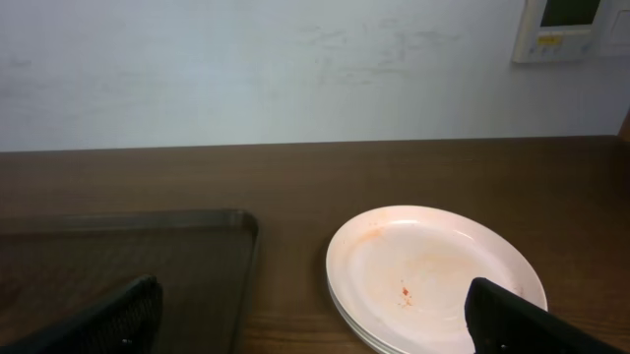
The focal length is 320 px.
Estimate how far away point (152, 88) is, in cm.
58.8
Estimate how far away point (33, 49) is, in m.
0.559
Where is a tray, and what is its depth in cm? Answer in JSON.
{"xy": [71, 256], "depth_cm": 36.9}
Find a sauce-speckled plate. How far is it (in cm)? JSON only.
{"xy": [409, 252], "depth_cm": 33.6}
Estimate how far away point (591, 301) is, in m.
0.287
